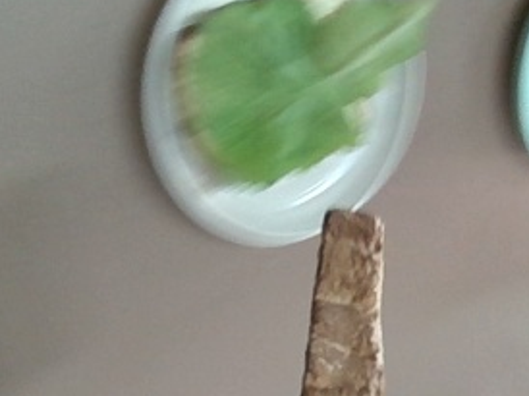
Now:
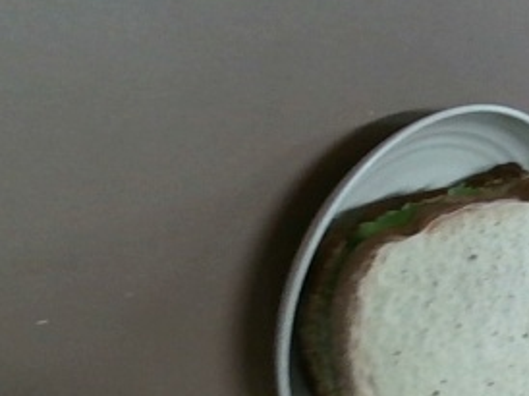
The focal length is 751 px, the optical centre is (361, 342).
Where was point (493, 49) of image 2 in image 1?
out of view
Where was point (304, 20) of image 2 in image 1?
out of view
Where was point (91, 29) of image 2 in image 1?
out of view
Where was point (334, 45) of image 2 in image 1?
out of view
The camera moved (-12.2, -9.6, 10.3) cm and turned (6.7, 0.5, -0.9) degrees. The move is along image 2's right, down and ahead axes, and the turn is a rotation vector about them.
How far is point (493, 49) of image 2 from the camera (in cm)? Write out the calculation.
Same point in image 1: out of view, so can't triangulate
Depth by eye ≈ 35.2 cm
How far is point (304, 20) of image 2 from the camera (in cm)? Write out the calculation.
Same point in image 1: out of view, so can't triangulate
Depth by eye ≈ 28.8 cm
